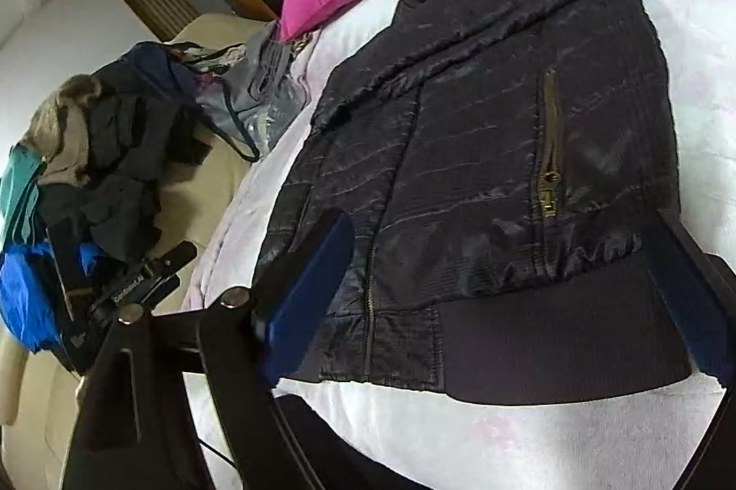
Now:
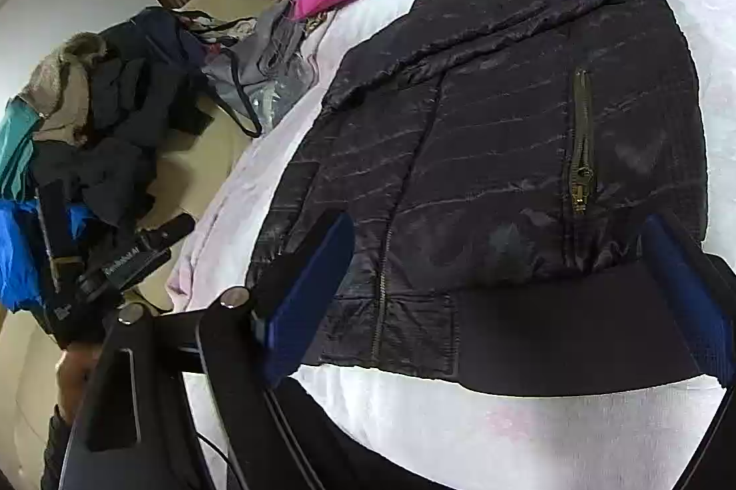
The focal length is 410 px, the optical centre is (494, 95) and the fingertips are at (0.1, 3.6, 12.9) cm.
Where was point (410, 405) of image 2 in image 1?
[405, 416]
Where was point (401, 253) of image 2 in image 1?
[384, 269]
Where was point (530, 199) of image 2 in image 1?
[500, 208]
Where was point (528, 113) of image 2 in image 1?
[501, 119]
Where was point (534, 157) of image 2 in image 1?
[506, 164]
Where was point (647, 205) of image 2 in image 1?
[614, 207]
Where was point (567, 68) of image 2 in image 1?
[537, 69]
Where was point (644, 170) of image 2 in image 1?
[611, 171]
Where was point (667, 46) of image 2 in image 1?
[634, 38]
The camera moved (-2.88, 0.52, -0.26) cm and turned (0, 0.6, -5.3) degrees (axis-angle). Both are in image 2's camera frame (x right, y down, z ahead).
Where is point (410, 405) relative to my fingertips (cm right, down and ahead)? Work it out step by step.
In image 1: (405, 416)
Lens distortion: too large to triangulate
Depth ≈ 22.1 cm
Right of the camera ≈ -5.8 cm
Down from the camera ≈ 21.6 cm
Offset = (right, down, depth) − fingertips = (-5.8, 21.6, 22.1) − (0.1, 3.6, 12.9) = (-5.9, 18.0, 9.2) cm
Would the fingertips close on that exact spot? no
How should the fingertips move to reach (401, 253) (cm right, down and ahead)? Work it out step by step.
In image 1: (384, 269)
Lens distortion: too large to triangulate
Depth ≈ 29.4 cm
Right of the camera ≈ -7.2 cm
Down from the camera ≈ 12.2 cm
Offset = (right, down, depth) − fingertips = (-7.2, 12.2, 29.4) − (0.1, 3.6, 12.9) = (-7.3, 8.6, 16.5) cm
Would the fingertips close on that exact spot? no
